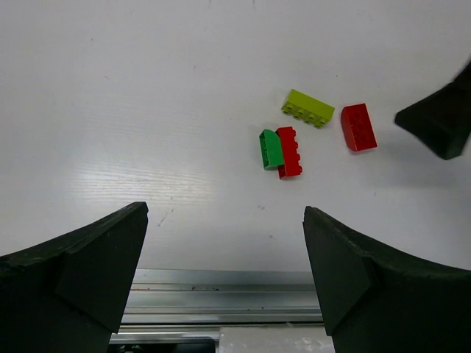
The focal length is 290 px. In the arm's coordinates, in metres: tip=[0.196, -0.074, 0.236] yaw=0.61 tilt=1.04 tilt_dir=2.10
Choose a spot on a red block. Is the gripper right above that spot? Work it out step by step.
Red block: at (357, 126)
Going straight down, the gripper lands at: (206, 218)
Offset right in the picture ≈ 0.200 m
Offset up in the picture ≈ 0.125 m
Picture right, in the arm's axes = (cos(yaw), sin(yaw)) = (cos(0.61), sin(0.61)) = (0.820, 0.573)
Picture up, in the arm's axes = (-sin(yaw), cos(yaw)) = (-0.573, 0.820)
Move = offset right × picture right + offset up × picture up = 0.200 × (0.820, 0.573) + 0.125 × (-0.573, 0.820) = (0.092, 0.217) m
Target = tip + move = (0.196, -0.074) + (0.092, 0.217) = (0.288, 0.143) m
Length of the move = √(0.092² + 0.217²) = 0.236 m
Lined up (within 0.02 m)? 0.236 ≥ 0.02, so no
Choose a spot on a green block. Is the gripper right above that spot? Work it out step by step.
Green block: at (270, 145)
Going straight down, the gripper lands at: (206, 218)
Offset right in the picture ≈ 0.076 m
Offset up in the picture ≈ 0.091 m
Picture right, in the arm's axes = (cos(yaw), sin(yaw)) = (cos(0.61), sin(0.61)) = (0.820, 0.573)
Picture up, in the arm's axes = (-sin(yaw), cos(yaw)) = (-0.573, 0.820)
Move = offset right × picture right + offset up × picture up = 0.076 × (0.820, 0.573) + 0.091 × (-0.573, 0.820) = (0.010, 0.118) m
Target = tip + move = (0.196, -0.074) + (0.010, 0.118) = (0.206, 0.044) m
Length of the move = √(0.010² + 0.118²) = 0.118 m
Lined up (within 0.02 m)? 0.118 ≥ 0.02, so no
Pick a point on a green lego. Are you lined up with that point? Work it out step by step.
Green lego: at (316, 113)
Going straight down, the gripper lands at: (206, 218)
Offset right in the picture ≈ 0.138 m
Offset up in the picture ≈ 0.136 m
Picture right, in the arm's axes = (cos(yaw), sin(yaw)) = (cos(0.61), sin(0.61)) = (0.820, 0.573)
Picture up, in the arm's axes = (-sin(yaw), cos(yaw)) = (-0.573, 0.820)
Move = offset right × picture right + offset up × picture up = 0.138 × (0.820, 0.573) + 0.136 × (-0.573, 0.820) = (0.035, 0.191) m
Target = tip + move = (0.196, -0.074) + (0.035, 0.191) = (0.231, 0.117) m
Length of the move = √(0.035² + 0.191²) = 0.194 m
Lined up (within 0.02 m)? 0.194 ≥ 0.02, so no
